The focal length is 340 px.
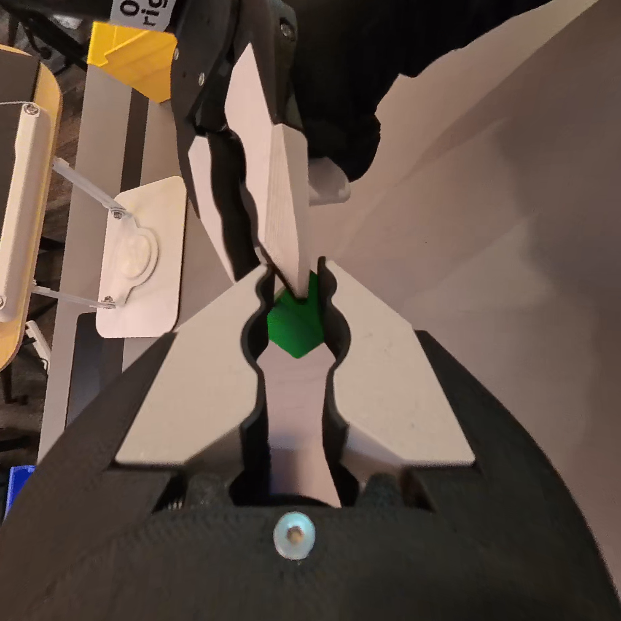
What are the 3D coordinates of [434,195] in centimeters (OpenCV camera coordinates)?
(11.3, -10.7, 31.4)

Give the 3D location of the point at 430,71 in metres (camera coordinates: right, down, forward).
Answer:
(0.117, -0.236, 0.330)

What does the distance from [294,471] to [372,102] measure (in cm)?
31.8

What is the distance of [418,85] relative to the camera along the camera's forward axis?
1.096 feet

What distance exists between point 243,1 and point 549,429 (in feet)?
1.045

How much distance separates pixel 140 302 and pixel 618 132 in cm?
52.5

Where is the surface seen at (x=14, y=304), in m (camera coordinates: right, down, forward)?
(-0.274, -0.007, 0.303)

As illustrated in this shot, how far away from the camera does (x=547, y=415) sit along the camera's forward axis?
260 mm

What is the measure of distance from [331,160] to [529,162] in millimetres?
206

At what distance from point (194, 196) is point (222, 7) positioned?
0.268 ft

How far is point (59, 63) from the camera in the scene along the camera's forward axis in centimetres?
213.1

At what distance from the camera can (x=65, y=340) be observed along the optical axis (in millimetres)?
535

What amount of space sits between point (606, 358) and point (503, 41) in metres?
0.284

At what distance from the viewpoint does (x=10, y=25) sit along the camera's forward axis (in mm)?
2322

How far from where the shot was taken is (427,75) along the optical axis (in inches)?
13.06

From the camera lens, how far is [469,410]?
0.074 meters

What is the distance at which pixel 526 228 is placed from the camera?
11.01 inches

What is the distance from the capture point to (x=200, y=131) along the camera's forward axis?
173mm
